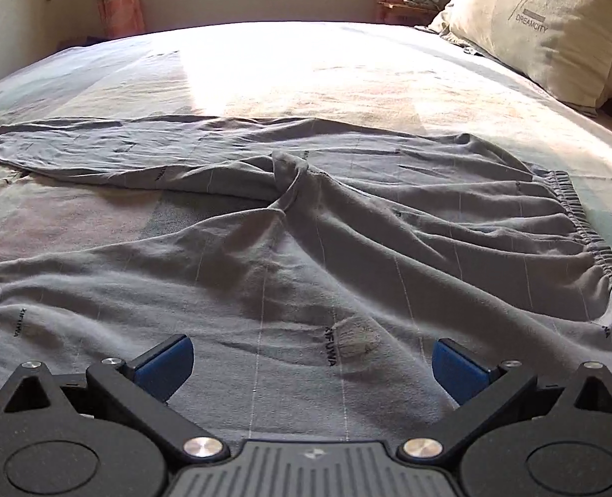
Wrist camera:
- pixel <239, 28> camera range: 109.6 centimetres
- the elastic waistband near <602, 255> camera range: 20.7 centimetres
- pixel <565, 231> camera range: 23.1 centimetres
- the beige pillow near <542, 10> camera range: 52.7 centimetres
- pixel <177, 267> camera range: 21.5 centimetres
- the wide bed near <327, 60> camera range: 63.2 centimetres
